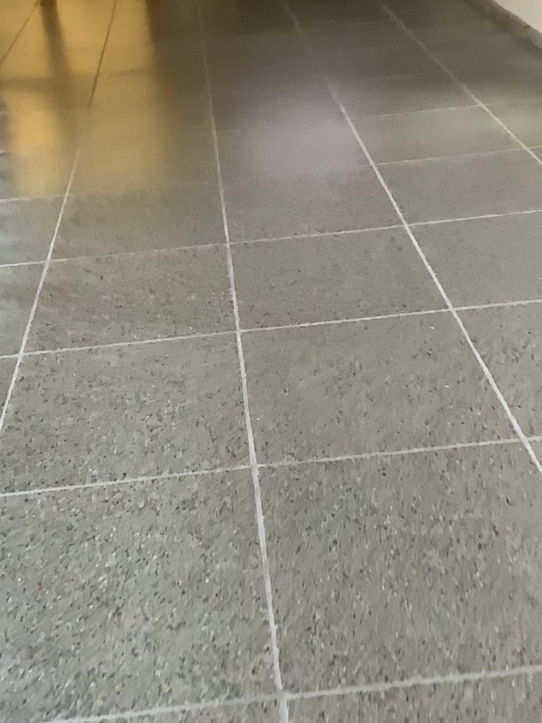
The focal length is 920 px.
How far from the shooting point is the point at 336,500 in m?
2.24

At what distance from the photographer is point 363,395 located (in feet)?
8.49

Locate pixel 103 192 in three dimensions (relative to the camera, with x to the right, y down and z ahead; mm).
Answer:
(-748, -752, 4042)

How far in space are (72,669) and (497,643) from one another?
83 cm

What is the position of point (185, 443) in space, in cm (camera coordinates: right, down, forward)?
(-23, 22, 246)

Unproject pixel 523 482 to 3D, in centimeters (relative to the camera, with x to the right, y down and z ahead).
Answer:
(60, 29, 224)

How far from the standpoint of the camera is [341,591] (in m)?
2.00

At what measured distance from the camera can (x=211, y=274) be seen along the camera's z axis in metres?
3.28

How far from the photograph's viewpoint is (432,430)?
96.0 inches

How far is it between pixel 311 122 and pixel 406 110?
507 mm

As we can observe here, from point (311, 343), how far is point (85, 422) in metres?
0.72

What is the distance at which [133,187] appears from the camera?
13.3ft

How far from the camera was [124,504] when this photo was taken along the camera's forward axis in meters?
2.27

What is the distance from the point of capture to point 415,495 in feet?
7.32

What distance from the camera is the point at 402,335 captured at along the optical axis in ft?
9.34

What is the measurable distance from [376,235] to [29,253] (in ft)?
4.42

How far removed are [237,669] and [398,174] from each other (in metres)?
2.61

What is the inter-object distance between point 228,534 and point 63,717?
55 cm
